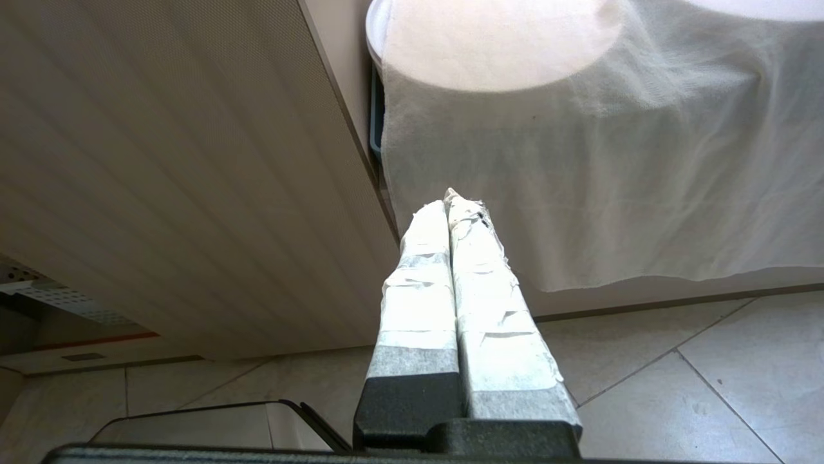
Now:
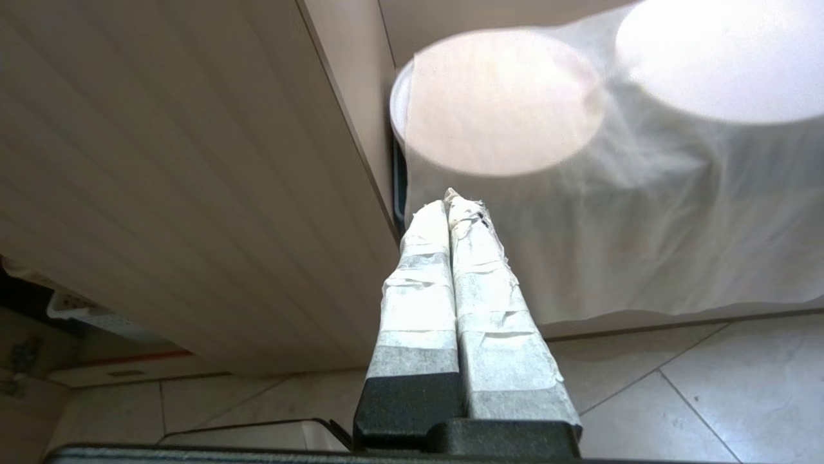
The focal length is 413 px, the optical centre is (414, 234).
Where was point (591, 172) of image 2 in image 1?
[610, 88]
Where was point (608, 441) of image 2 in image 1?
[621, 429]
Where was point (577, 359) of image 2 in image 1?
[585, 339]
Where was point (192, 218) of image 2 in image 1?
[111, 140]
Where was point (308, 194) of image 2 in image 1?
[252, 102]
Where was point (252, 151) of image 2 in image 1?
[166, 27]
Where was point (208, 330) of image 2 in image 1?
[164, 301]
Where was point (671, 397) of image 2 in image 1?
[691, 380]
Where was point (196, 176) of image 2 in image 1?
[100, 70]
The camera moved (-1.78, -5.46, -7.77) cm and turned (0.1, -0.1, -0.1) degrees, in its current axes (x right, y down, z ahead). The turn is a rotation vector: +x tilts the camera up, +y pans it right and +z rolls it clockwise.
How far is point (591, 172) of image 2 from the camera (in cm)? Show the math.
In image 1: (610, 88)
Lens distortion: small
Without the rotation = (610, 88) rotated by (-0.1, 0.1, 0.1) degrees = (611, 89)
Shift in y = 89 - 172 = -83 px
Pixels from centre = 89 - 234 = -145 px
Depth = (focal length · move down - pixels from centre · move ahead) / shift = (413 · (-5.46) - (-145) · (-7.77)) / (-83) = (-2254.98 - 1126.65) / (-83) = -3381.63 / (-83) = 40.7 cm
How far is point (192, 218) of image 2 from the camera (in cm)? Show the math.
In image 1: (111, 140)
Lens distortion: small
Without the rotation = (111, 140) rotated by (-0.1, 0.1, 0.1) degrees = (112, 140)
Shift in x = 112 - 192 = -80 px
Pixels from centre = 112 - 414 = -302 px
Depth = (focal length · move right - pixels from centre · move ahead) / shift = (413 · (-1.78) - (-302) · (-7.77)) / (-80) = (-735.14 - 2346.54) / (-80) = -3081.68 / (-80) = 38.5 cm
